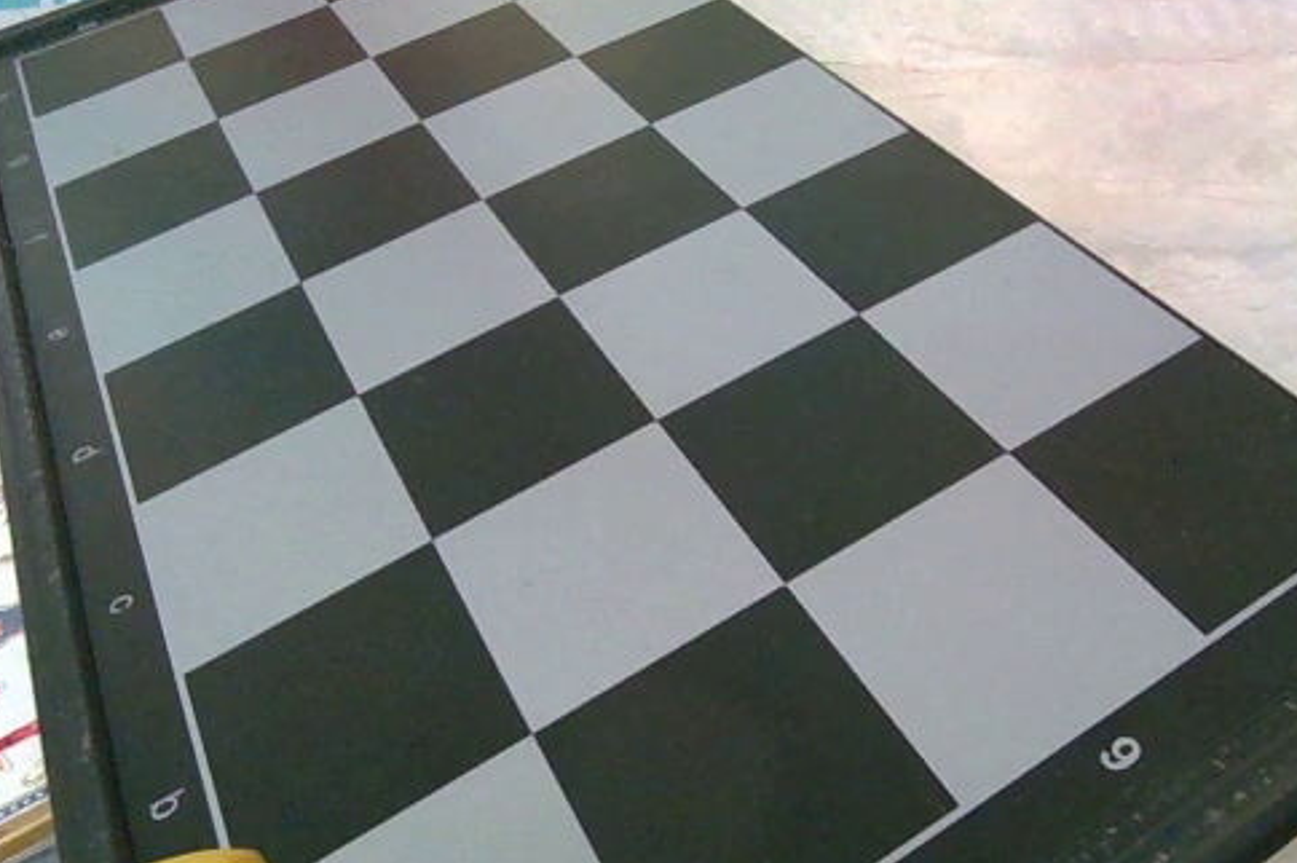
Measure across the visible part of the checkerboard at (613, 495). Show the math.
Actual size ≈ 17.4 cm
Edge pixels: (98, 690), (1146, 294)
Size in pixels = √((1146 − 98)² + (690 − 294)²) = 1120 px
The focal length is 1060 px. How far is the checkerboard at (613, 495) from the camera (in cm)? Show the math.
Depth = focal length × actual size / size in pixels = 1060 × 17.4 / 1120 = 16.5 cm
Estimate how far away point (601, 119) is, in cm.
23.2
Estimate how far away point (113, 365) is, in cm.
19.9
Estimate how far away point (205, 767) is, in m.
0.14
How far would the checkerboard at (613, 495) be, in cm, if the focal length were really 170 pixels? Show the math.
Depth = focal length × actual size / size in pixels = 170 × 17.4 / 1120 = 2.6 cm
